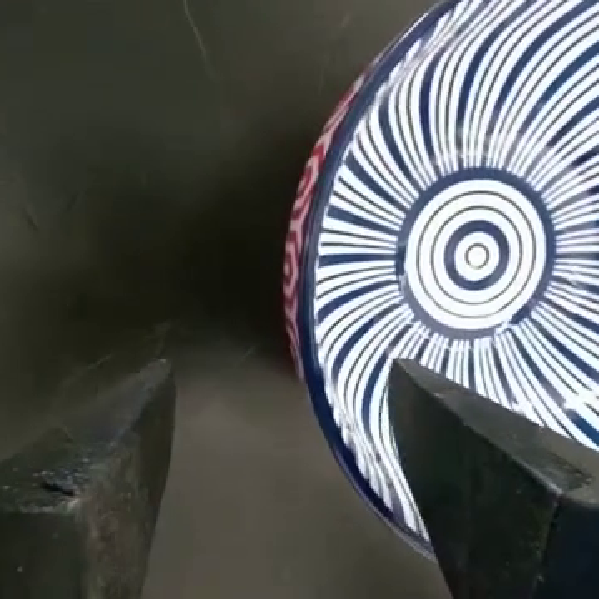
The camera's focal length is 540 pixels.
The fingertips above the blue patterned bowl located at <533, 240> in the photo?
No
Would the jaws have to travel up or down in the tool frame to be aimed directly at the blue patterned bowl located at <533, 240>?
up
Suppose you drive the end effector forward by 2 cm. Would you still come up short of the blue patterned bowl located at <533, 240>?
Yes
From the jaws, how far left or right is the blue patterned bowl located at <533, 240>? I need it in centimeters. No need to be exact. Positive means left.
-6
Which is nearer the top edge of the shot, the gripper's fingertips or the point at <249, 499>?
The gripper's fingertips
